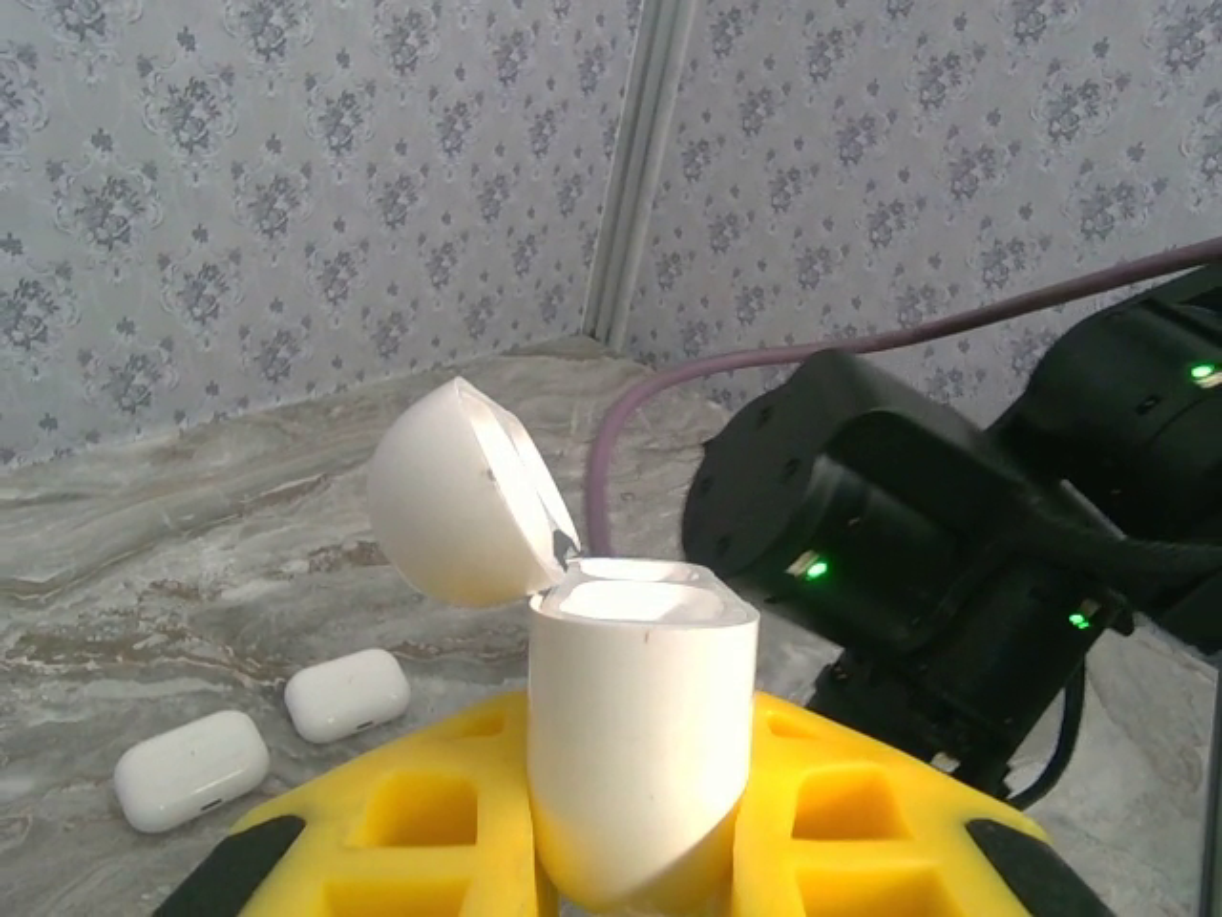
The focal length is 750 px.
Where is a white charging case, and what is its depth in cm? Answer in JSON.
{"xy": [184, 772], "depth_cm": 33.0}
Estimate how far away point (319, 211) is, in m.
0.618
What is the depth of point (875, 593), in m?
0.180
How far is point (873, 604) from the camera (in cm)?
18.1
